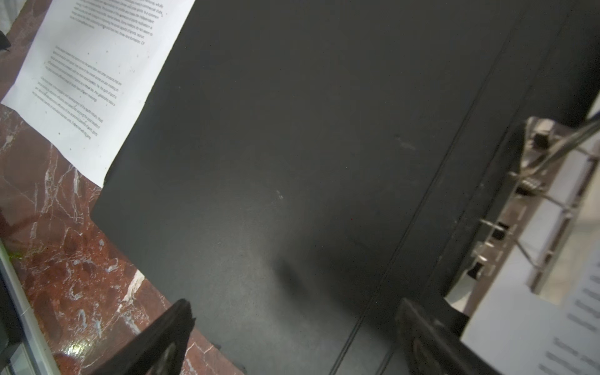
Report the depth value at the spot at pixel (x=481, y=69). Measure in cm.
=> About 11.8 centimetres.
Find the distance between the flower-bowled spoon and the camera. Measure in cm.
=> Can't see any flower-bowled spoon.
Tell me if the spot at pixel (x=428, y=132) is beyond 29 centimetres from the camera.
=> No.
